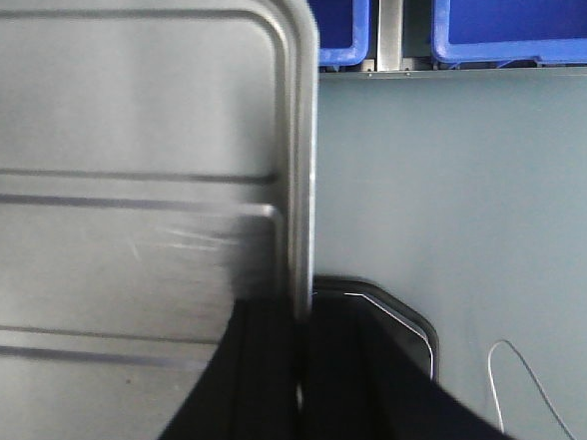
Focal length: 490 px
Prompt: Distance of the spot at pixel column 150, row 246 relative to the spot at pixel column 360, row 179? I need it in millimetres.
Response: ~877 mm.

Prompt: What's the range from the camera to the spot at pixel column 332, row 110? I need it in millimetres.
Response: ~1025 mm.

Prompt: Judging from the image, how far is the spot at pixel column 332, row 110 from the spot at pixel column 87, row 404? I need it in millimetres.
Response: ~927 mm.

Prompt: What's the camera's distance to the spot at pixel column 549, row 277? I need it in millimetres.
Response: ~941 mm.

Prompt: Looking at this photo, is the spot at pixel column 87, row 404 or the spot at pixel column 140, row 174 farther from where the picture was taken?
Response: The spot at pixel column 87, row 404.

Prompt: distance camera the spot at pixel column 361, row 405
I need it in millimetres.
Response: ~84 mm.

